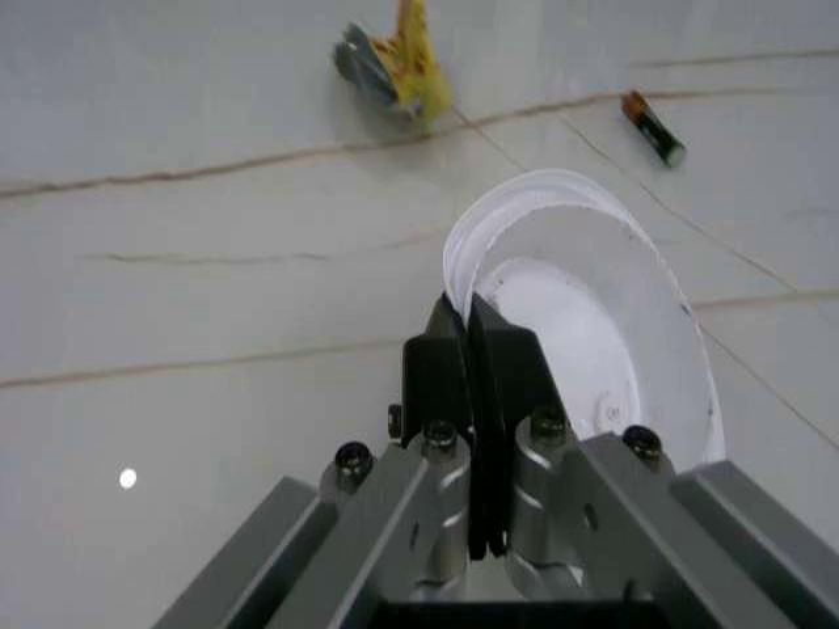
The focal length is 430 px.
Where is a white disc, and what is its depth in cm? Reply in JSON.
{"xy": [590, 326], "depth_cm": 15.9}
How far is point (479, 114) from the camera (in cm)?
24.7
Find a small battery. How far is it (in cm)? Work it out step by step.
Position in the image: (653, 127)
Endpoints: (625, 95), (678, 159)
Size in the image = sqrt((678 - 625)**2 + (159 - 95)**2) = 83 px
Actual size ~ 4.5 cm
Distance = focal length * actual size / size in the image = 430 * 4.5 / 83 = 23.3 cm
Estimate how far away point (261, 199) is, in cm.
21.4
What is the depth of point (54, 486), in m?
0.142
